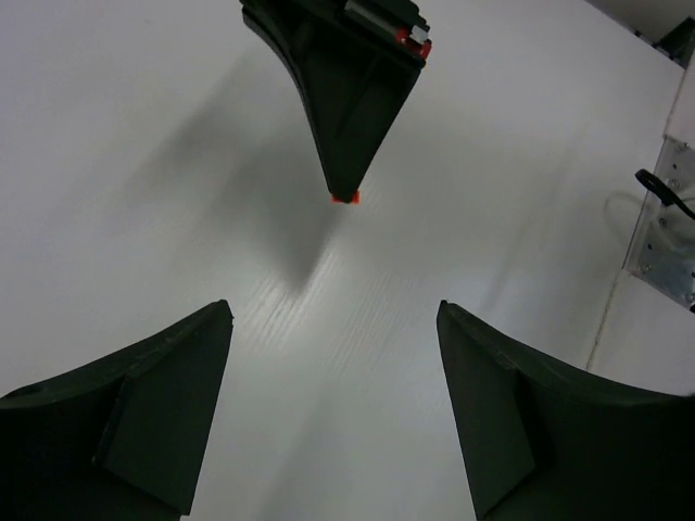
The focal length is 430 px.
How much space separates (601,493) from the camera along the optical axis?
0.058 m

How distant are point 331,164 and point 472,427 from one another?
0.546ft

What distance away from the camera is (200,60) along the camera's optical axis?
41.4cm

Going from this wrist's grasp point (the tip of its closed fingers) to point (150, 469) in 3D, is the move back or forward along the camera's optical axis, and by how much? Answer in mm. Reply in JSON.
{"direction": "back", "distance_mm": 58}

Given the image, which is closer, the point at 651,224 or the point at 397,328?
the point at 397,328

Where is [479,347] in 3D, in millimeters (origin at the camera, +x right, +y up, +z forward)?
(31, -21, 102)

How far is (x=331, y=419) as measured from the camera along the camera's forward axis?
0.355 metres

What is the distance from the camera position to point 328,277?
0.386 metres

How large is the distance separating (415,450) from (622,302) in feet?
0.902

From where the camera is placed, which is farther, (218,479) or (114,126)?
(114,126)

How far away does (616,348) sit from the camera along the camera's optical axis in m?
0.431

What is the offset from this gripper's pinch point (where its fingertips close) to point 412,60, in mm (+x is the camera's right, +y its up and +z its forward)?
(38, 123, 72)

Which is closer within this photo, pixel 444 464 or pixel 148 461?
pixel 148 461

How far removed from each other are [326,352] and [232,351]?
0.257 feet

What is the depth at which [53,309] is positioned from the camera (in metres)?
0.330

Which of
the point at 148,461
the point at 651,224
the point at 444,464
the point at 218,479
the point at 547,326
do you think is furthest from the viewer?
the point at 651,224

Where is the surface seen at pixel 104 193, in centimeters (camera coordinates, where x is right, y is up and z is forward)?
(-21.1, 5.8, 36.1)

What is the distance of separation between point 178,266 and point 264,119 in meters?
0.163

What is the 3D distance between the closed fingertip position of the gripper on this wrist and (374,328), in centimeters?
23.9

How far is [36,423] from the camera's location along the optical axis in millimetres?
59

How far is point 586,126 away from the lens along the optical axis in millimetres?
503

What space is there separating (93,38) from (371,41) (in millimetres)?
323

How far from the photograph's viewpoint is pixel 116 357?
96 mm

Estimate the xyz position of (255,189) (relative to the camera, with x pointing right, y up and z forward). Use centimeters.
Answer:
(-8.8, 6.6, 39.2)

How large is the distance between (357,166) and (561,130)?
365 mm

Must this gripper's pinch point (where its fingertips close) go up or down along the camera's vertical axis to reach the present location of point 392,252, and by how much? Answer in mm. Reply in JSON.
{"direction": "up", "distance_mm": 27}

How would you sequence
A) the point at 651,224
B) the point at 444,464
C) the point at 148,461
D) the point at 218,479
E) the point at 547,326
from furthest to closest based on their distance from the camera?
the point at 651,224 > the point at 547,326 > the point at 444,464 > the point at 218,479 > the point at 148,461
